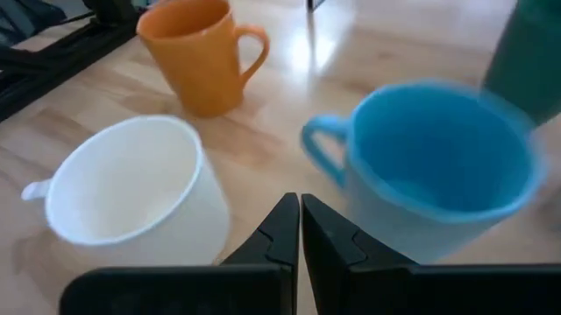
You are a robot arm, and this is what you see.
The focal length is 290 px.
pixel (324, 250) distance from pixel (529, 25) (centimetres):
22.8
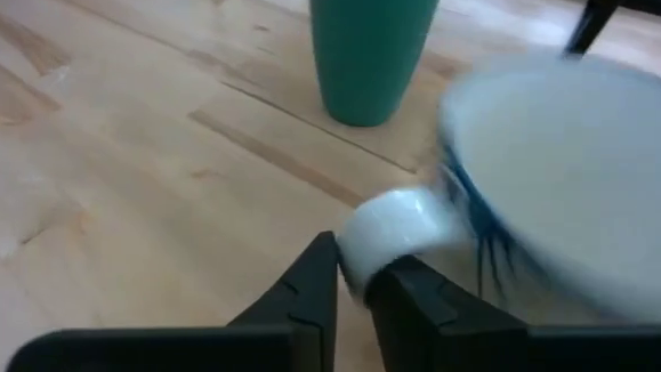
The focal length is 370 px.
pixel (154, 212) distance from pixel (186, 370) (centimetres):
18.6
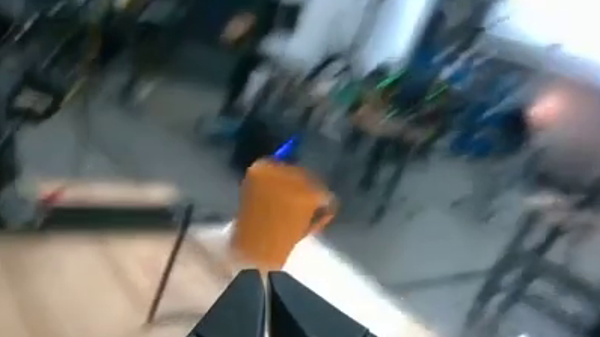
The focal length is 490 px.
pixel (513, 53) distance from pixel (347, 212) (centimetres):
221.2
